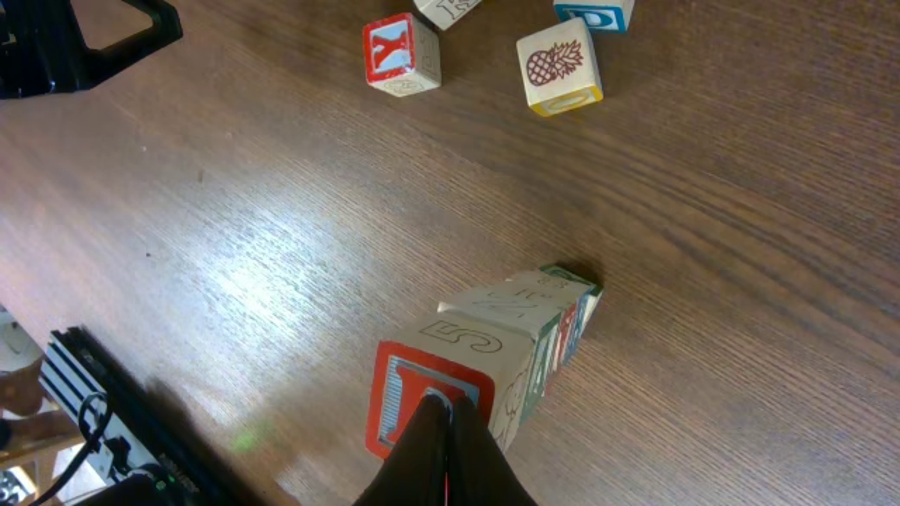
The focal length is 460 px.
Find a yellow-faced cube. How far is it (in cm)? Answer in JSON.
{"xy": [557, 58], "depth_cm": 20.0}
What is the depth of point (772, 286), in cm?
19.8
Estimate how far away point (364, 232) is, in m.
0.286
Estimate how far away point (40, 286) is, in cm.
45.9
